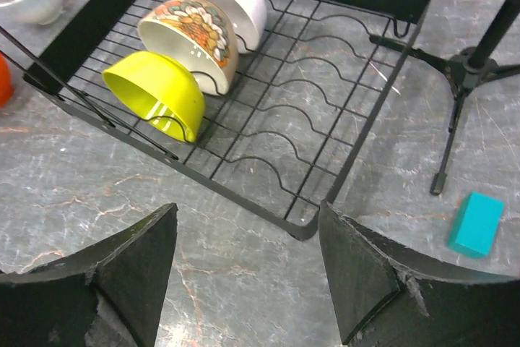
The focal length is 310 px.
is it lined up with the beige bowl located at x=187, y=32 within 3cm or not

No

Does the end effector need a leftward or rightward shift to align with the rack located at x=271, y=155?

right

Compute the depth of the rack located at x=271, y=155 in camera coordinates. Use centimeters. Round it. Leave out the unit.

35

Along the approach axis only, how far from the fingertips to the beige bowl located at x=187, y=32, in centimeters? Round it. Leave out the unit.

20

